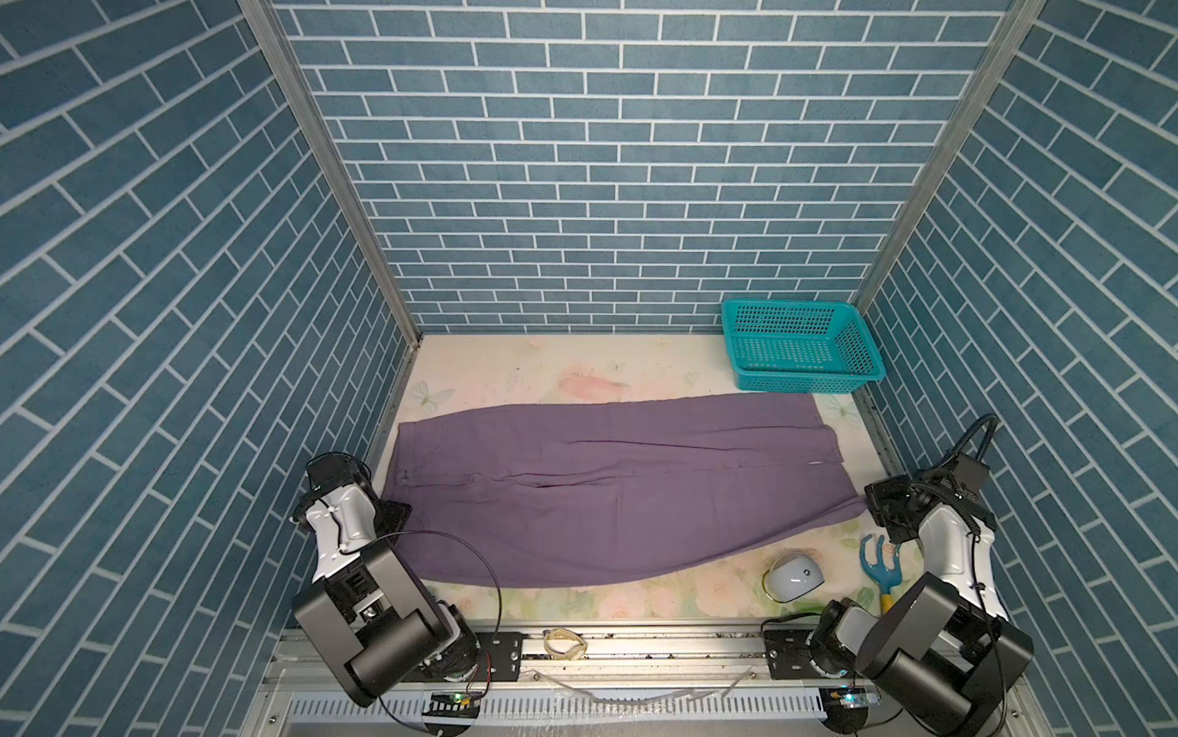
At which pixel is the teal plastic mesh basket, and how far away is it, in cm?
(770, 346), 121.7 cm
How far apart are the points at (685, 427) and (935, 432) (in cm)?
51.3
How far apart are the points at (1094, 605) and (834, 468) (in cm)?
41.3
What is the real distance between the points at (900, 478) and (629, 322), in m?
0.73
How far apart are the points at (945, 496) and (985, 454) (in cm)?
25.3
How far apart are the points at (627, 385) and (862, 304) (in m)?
0.65
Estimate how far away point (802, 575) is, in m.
0.75
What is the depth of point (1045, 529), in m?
0.69
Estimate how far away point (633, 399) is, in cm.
110.1
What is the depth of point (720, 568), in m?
0.85
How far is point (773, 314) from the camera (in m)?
1.19
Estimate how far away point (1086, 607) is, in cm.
63.0
